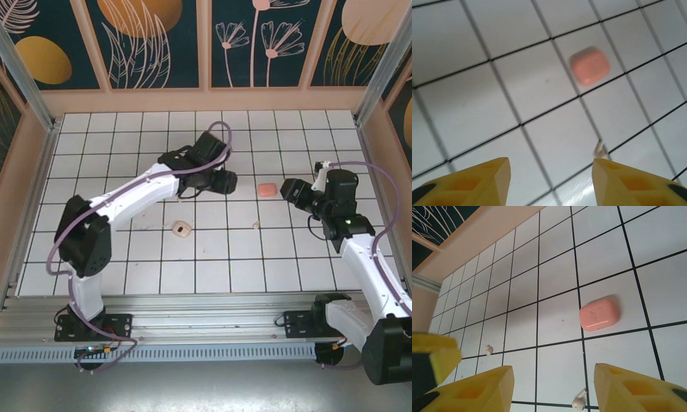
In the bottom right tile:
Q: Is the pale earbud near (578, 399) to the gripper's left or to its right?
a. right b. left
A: a.
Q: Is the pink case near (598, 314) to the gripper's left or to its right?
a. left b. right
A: b.
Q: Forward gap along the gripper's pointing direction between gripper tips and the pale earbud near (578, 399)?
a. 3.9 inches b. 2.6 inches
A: a.
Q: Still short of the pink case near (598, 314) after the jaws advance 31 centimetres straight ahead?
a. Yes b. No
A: b.
